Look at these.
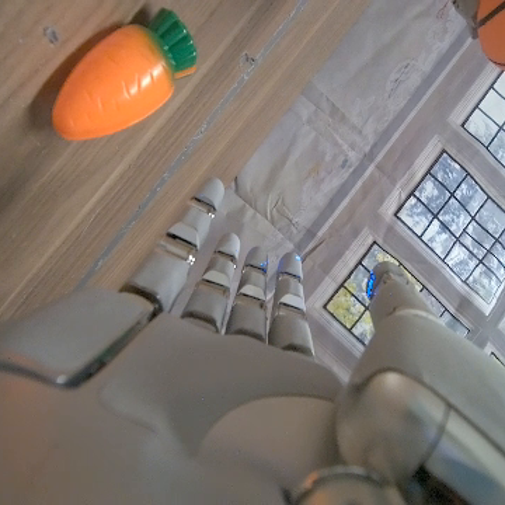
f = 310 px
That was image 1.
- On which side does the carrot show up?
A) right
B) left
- B
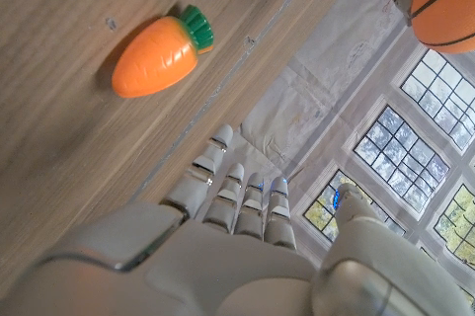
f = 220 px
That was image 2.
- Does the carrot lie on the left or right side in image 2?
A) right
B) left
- B
